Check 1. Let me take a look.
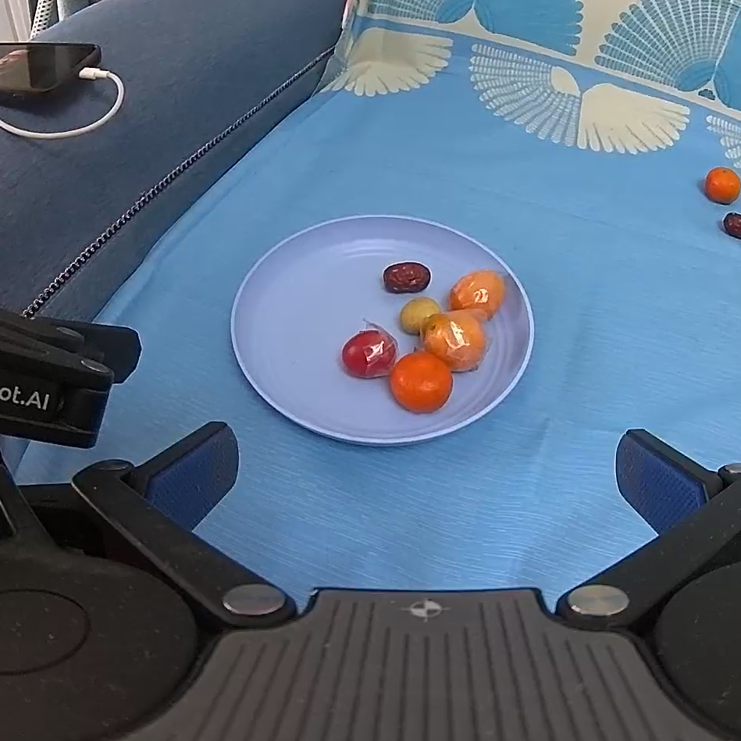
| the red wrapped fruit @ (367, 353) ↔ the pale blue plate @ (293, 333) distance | 6.4 cm. |
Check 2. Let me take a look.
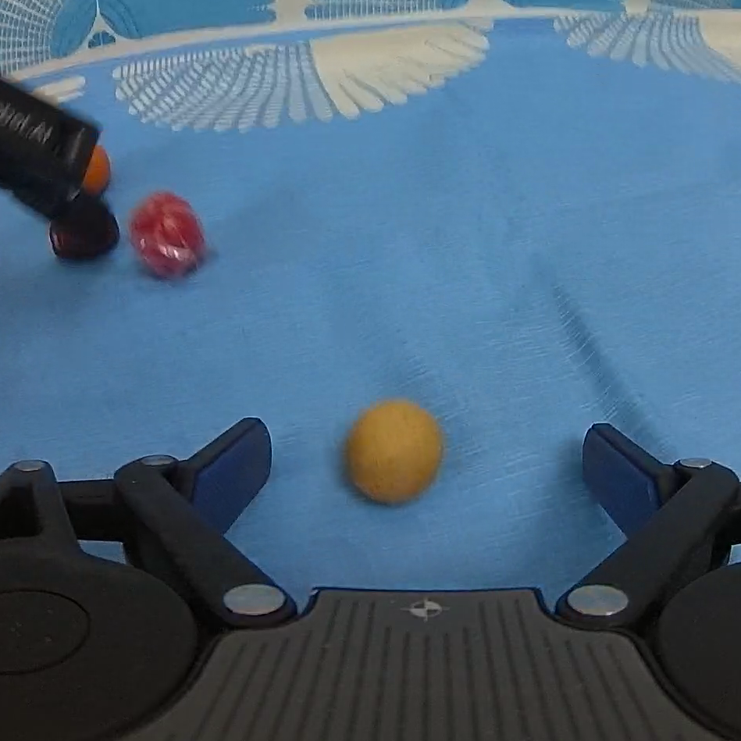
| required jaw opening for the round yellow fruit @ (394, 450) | 2.6 cm. |
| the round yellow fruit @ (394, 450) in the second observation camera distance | 13.8 cm. |
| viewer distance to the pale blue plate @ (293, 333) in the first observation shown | 39.6 cm. |
